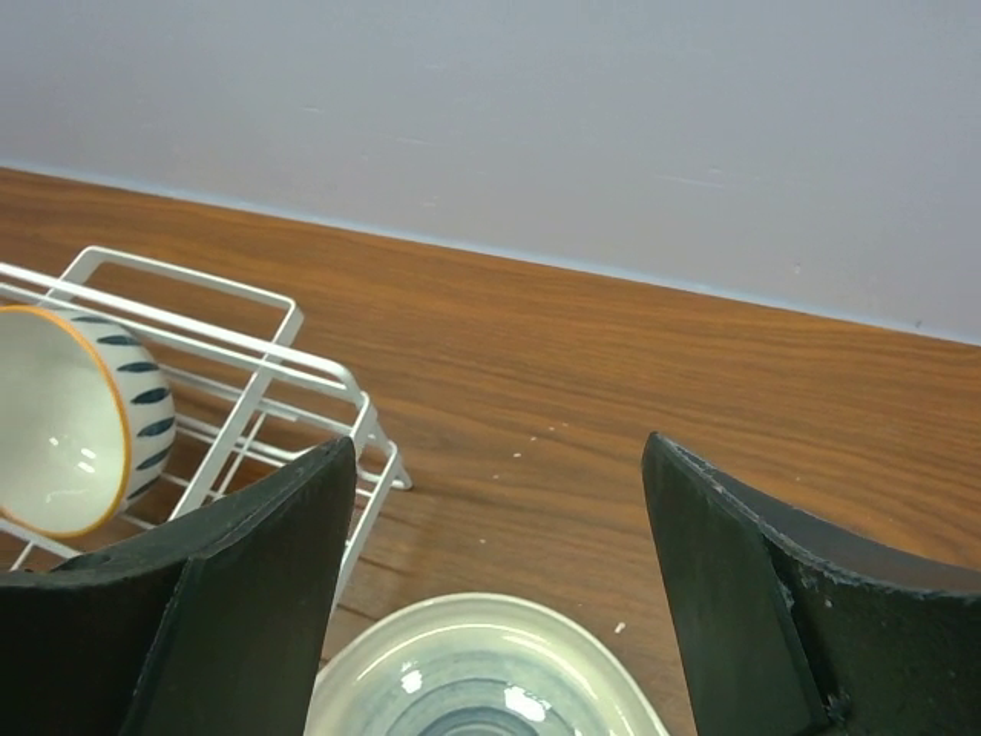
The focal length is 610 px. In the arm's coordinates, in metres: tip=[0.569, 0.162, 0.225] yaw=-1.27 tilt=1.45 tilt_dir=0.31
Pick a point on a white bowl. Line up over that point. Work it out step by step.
White bowl: at (86, 405)
Where the gripper would land: (533, 606)
Offset right in the image ≈ -0.229 m
Offset up in the image ≈ 0.092 m
Image right, in the arm's axes = (cos(yaw), sin(yaw)) = (cos(-1.27), sin(-1.27)) = (0.296, -0.955)
Image up, in the arm's axes = (-sin(yaw), cos(yaw)) = (0.955, 0.296)
Move = offset right * image right + offset up * image up = -0.229 * (0.296, -0.955) + 0.092 * (0.955, 0.296) = (0.020, 0.246) m
Goal = tip + move = (0.569, 0.162) + (0.020, 0.246) = (0.589, 0.408) m
Distance to move = sqrt(0.020^2 + 0.246^2) = 0.247 m
Lined up to begin with (within 0.02 m)? 0.247 >= 0.02, so no
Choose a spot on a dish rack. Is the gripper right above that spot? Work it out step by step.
Dish rack: at (267, 367)
Where the gripper would land: (533, 606)
Offset right in the image ≈ -0.113 m
Offset up in the image ≈ 0.085 m
Image right, in the arm's axes = (cos(yaw), sin(yaw)) = (cos(-1.27), sin(-1.27)) = (0.296, -0.955)
Image up, in the arm's axes = (-sin(yaw), cos(yaw)) = (0.955, 0.296)
Move = offset right * image right + offset up * image up = -0.113 * (0.296, -0.955) + 0.085 * (0.955, 0.296) = (0.048, 0.133) m
Goal = tip + move = (0.569, 0.162) + (0.048, 0.133) = (0.617, 0.295) m
Distance to move = sqrt(0.048^2 + 0.133^2) = 0.141 m
Lined up (within 0.02 m)? 0.141 >= 0.02, so no
